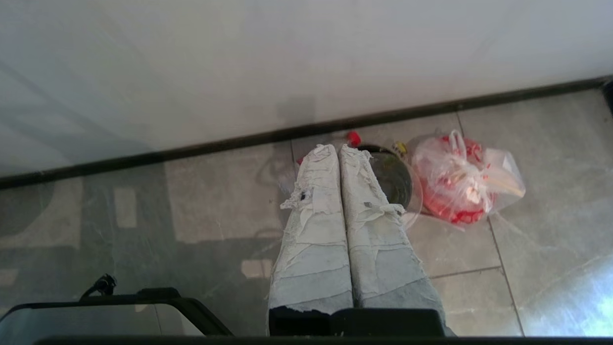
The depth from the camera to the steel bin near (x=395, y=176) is 26.0 inches.
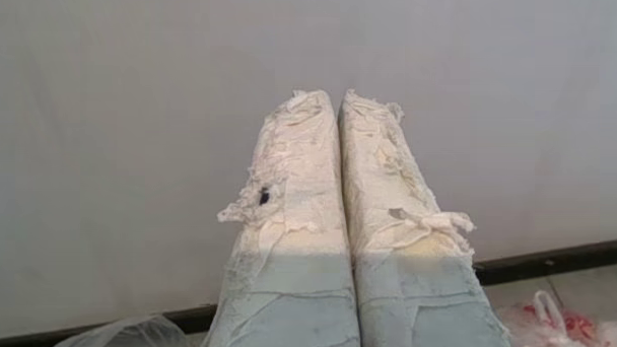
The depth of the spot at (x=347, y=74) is 25.5 inches.
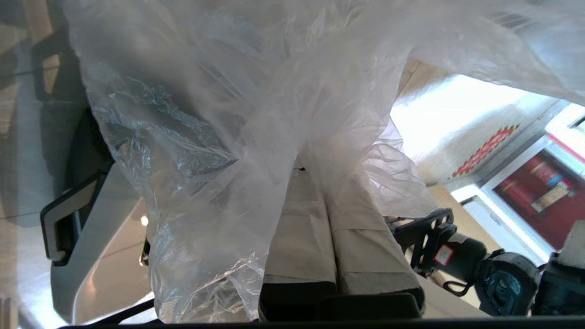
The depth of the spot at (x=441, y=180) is 94.7 inches.
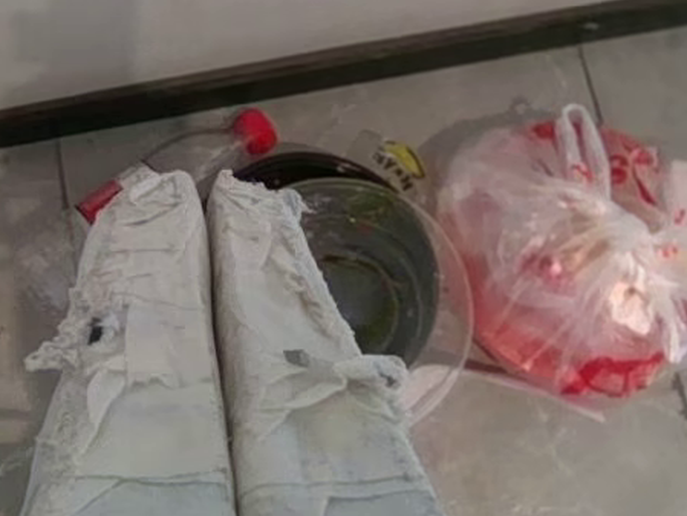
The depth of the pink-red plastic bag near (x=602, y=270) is 26.0 inches.
